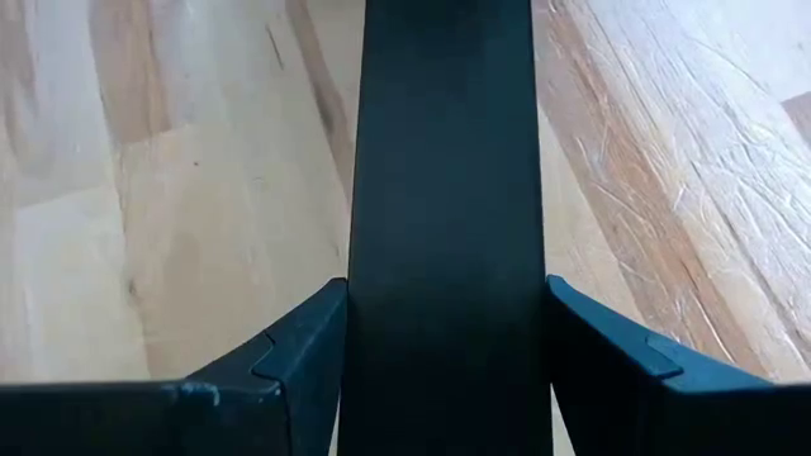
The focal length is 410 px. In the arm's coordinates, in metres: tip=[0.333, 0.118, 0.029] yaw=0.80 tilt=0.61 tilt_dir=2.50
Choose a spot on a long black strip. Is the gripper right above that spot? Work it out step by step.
Long black strip: at (446, 381)
Spot straight below the gripper: (444, 298)
Gap right in the picture ≈ 0.000 m
Gap up in the picture ≈ -0.019 m
Picture right, in the arm's axes = (cos(yaw), sin(yaw)) = (cos(0.80), sin(0.80)) = (0.697, 0.717)
Picture up, in the arm's axes = (-sin(yaw), cos(yaw)) = (-0.717, 0.697)
Move = gap right × picture right + gap up × picture up = 0.000 × (0.697, 0.717) + (-0.019) × (-0.717, 0.697) = (0.014, -0.013) m
Target = tip + move = (0.333, 0.118) + (0.014, -0.013) = (0.347, 0.105) m
Distance to move = √(0.014² + (-0.013)²) = 0.019 m
Lined up (within 0.02 m)? 0.019 < 0.02, so yes
